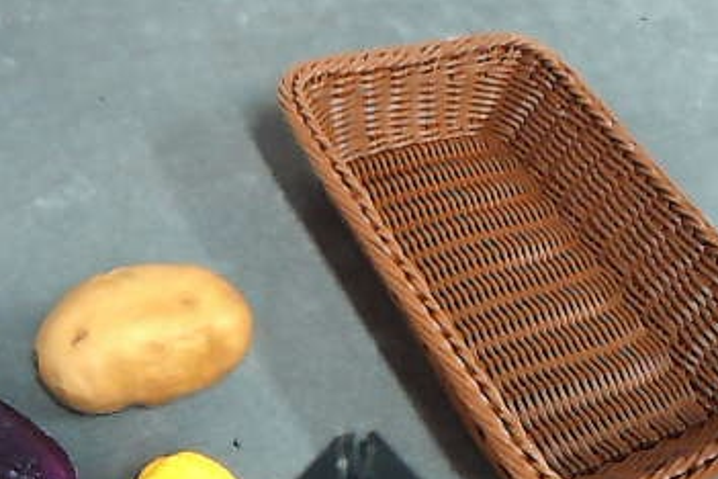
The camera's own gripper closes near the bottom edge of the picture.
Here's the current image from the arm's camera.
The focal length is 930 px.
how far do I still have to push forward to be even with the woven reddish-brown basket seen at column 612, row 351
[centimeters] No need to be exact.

35 cm

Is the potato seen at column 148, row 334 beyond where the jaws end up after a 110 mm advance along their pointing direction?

yes

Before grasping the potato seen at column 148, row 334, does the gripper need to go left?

yes

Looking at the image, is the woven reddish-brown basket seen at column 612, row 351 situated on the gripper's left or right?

right

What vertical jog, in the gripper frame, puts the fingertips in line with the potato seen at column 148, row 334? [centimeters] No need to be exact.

down: 9 cm

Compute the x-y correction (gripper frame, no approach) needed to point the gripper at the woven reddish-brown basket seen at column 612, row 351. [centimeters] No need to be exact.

right: 14 cm, then down: 15 cm

